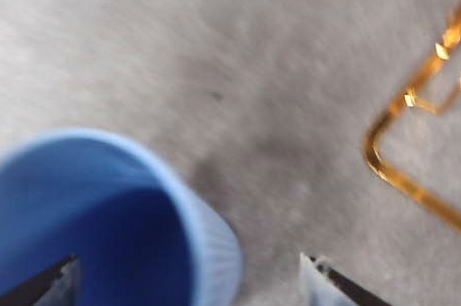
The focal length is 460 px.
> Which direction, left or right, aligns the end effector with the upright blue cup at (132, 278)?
left
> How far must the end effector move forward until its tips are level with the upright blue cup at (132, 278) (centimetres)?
approximately 7.1 cm
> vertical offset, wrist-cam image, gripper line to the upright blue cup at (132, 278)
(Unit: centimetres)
down by 5.0 cm
